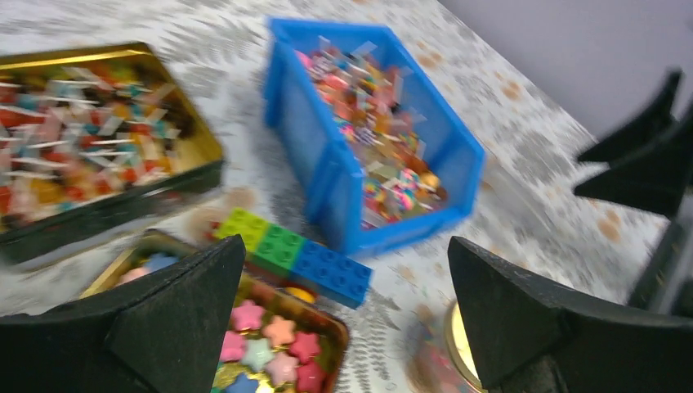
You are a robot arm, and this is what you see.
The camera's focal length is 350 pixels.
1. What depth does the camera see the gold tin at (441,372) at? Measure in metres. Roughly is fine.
Looks like 0.32 metres.
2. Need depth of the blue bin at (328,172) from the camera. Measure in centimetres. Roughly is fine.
The camera is 30 centimetres from the blue bin at (328,172).
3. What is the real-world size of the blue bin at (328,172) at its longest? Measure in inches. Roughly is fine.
close to 10 inches
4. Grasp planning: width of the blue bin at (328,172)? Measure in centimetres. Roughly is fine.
Best guess: 17 centimetres.
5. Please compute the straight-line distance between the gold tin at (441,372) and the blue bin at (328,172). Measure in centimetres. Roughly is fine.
My estimate is 21 centimetres.
